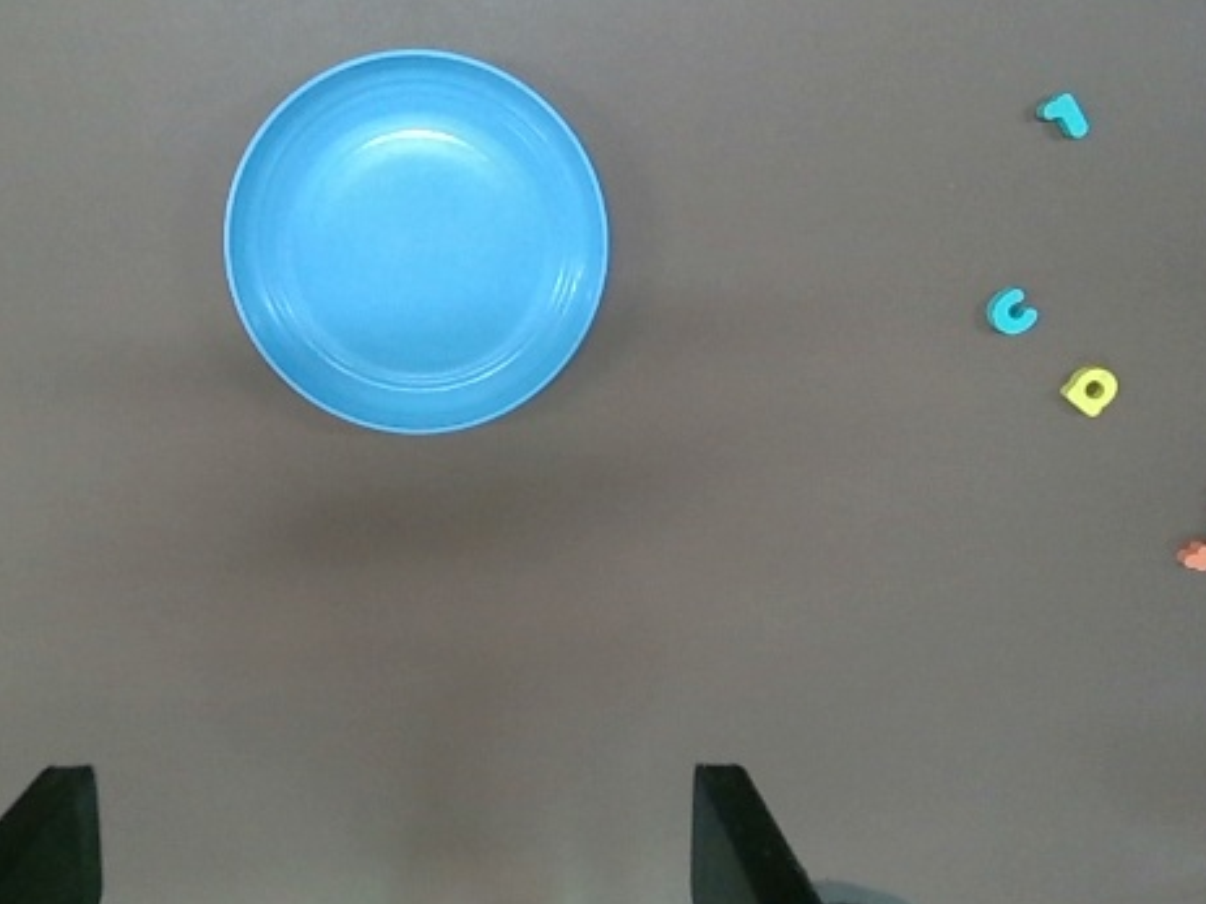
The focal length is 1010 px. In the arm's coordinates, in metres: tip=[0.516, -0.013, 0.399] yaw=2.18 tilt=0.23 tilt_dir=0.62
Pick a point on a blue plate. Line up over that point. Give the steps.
Blue plate: pixel (418, 240)
Where the gripper would land: (438, 291)
Gap right in the picture ≈ -0.011 m
Gap up in the picture ≈ 0.027 m
Picture right, in the arm's axes = (cos(yaw), sin(yaw)) = (cos(2.18), sin(2.18)) = (-0.572, 0.820)
Picture up, in the arm's axes = (-sin(yaw), cos(yaw)) = (-0.820, -0.572)
Move = gap right × picture right + gap up × picture up = -0.011 × (-0.572, 0.820) + 0.027 × (-0.820, -0.572) = (-0.016, -0.024) m
Target = tip + move = (0.516, -0.013) + (-0.016, -0.024) = (0.500, -0.037) m
Length of the move = √((-0.016)² + (-0.024)²) = 0.029 m
Lined up already (within 0.02 m)? 0.029 ≥ 0.02, so no
